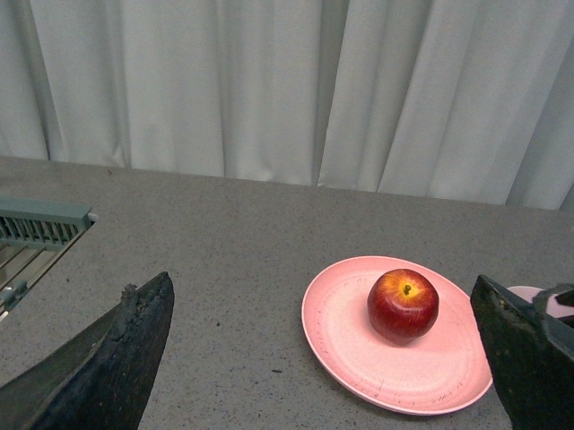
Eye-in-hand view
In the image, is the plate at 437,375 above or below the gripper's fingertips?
Below.
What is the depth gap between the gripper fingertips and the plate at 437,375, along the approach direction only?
~17.4 centimetres.
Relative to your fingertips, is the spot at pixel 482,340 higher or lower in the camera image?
Lower.
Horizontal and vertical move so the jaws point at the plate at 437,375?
Right: 15.6 centimetres, down: 27.7 centimetres.
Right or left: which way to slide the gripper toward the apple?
Right.
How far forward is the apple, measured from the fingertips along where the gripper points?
~21.6 centimetres.
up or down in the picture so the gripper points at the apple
Down.
